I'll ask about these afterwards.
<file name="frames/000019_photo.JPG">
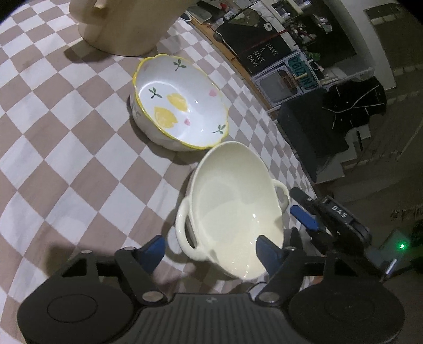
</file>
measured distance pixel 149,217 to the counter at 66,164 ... 11 cm
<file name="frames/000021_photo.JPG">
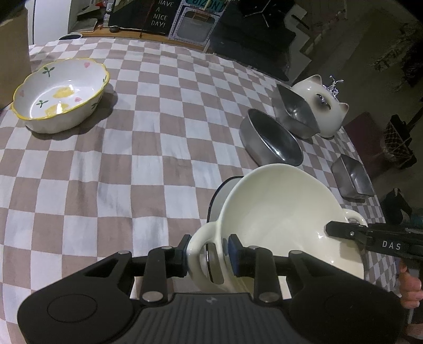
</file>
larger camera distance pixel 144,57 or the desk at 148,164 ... Pixel 144,57
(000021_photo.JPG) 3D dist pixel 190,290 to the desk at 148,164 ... 15 cm
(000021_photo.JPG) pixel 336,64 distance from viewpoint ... 196 cm
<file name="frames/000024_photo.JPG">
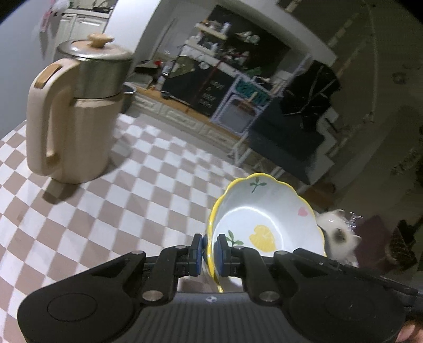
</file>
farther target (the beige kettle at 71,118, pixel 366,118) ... Pixel 366,118
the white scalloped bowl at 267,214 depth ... 21 cm
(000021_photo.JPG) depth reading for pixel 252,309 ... 5 cm
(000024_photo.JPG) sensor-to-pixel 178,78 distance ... 170 cm
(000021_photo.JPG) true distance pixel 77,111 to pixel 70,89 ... 9 cm
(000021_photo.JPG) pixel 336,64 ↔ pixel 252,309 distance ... 323 cm
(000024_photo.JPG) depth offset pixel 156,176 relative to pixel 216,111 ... -148 cm
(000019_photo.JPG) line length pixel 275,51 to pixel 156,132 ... 184 cm
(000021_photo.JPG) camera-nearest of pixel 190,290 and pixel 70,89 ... Pixel 190,290
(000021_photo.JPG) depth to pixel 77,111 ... 18 cm
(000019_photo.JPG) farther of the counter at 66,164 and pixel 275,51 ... Pixel 275,51
